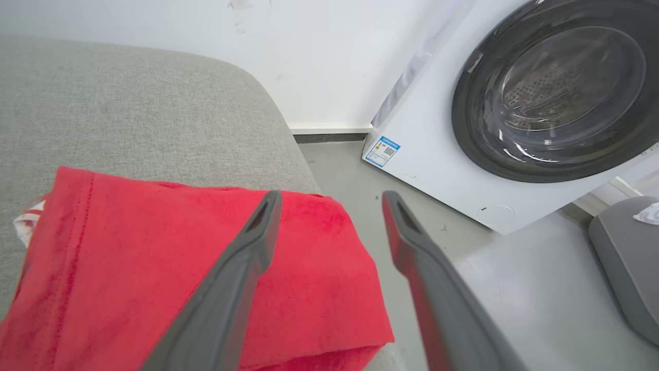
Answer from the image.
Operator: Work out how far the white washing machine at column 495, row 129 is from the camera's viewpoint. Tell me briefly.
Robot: 666 mm from the camera.
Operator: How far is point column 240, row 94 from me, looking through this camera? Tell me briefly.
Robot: Estimated at 315 mm.
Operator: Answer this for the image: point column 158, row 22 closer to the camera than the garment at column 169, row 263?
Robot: No
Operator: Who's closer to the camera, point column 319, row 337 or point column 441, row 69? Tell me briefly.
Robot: Going with point column 319, row 337.
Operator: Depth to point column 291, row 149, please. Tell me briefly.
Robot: Roughly 298 mm.
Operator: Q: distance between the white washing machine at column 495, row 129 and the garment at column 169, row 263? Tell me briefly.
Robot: Estimated: 777 mm.
